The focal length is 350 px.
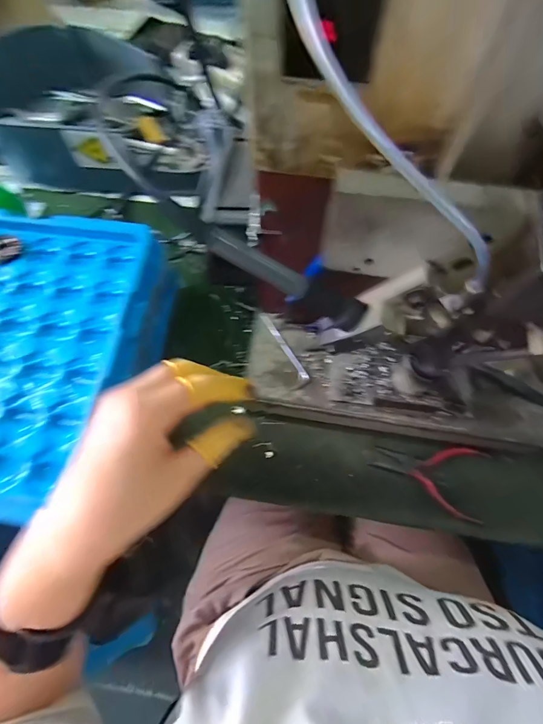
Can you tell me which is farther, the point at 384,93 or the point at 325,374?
the point at 325,374

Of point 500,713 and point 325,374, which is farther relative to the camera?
point 325,374

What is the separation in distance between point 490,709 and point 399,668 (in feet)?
0.16

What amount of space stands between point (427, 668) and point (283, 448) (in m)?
0.20

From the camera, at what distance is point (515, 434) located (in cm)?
32.7

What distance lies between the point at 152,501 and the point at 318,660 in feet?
0.50

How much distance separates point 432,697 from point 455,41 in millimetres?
349

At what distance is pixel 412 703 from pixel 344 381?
22.5 centimetres

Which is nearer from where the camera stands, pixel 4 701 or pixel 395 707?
pixel 395 707

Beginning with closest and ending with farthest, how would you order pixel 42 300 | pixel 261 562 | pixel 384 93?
pixel 384 93 < pixel 42 300 < pixel 261 562

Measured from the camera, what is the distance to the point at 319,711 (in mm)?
194

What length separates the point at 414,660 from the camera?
9.20 inches

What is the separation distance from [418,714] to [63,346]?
14.37 inches

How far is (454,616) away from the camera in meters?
0.27

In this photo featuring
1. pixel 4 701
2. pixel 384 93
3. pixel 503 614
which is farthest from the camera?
pixel 503 614

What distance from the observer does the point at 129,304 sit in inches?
12.17

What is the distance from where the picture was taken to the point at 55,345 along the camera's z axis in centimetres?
31.4

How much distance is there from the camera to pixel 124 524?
19.4cm

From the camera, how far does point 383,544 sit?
0.49 m

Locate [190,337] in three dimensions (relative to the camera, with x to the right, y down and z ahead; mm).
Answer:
(-103, -31, 443)

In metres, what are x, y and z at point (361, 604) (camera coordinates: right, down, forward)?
(0.071, 0.190, 0.272)

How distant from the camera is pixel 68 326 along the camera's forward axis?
0.32 meters

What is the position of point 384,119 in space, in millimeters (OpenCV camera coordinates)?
(63, -136, 195)
